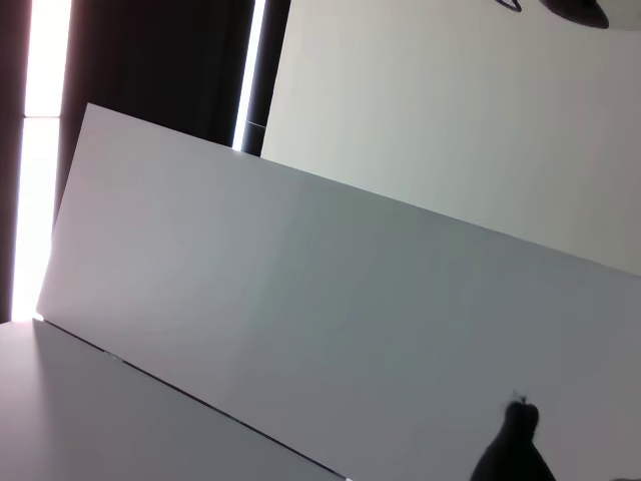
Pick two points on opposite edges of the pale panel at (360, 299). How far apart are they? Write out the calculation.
Actual size ≈ 37.8 cm
Edges: (311, 458), (392, 201)
Apparent size = √((392 − 311)² + (458 − 201)²) = 269 px
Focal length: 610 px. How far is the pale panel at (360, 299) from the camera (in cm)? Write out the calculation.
Distance from the camera = focal length × actual size ÷ apparent size = 610 × 37.8 ÷ 269 = 85.7 cm
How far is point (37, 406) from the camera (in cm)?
84.0
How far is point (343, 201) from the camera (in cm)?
85.1
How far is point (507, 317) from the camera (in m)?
0.762
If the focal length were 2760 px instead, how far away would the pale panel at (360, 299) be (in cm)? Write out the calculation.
Distance from the camera = focal length × actual size ÷ apparent size = 2760 × 37.8 ÷ 269 = 387.8 cm
